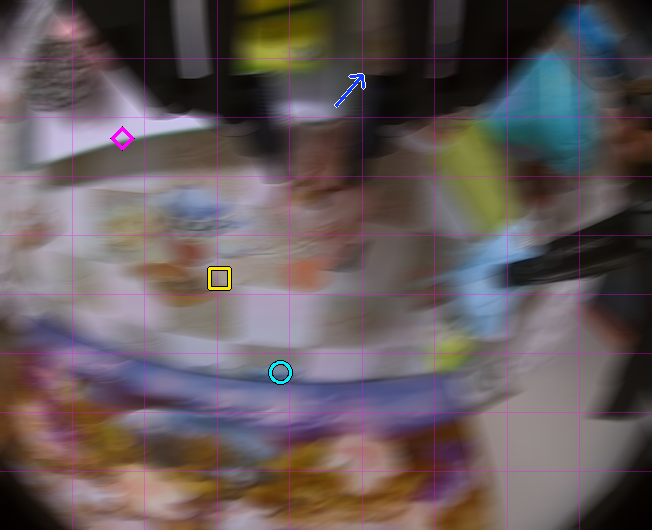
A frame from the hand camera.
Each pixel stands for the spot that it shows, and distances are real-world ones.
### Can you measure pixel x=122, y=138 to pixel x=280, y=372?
Pixel x=122, y=138 and pixel x=280, y=372 are 24.7cm apart.

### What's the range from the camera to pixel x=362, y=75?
Pixel x=362, y=75 has a depth from the camera of 14.2cm.

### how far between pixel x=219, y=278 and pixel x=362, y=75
The vector from pixel x=219, y=278 to pixel x=362, y=75 has a length of 17.9cm.

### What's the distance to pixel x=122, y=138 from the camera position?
Pixel x=122, y=138 appears at a camera distance of 12.3cm.

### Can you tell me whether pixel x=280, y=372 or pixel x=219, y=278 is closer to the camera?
For pixel x=280, y=372 versus pixel x=219, y=278, closer to the camera is pixel x=219, y=278.

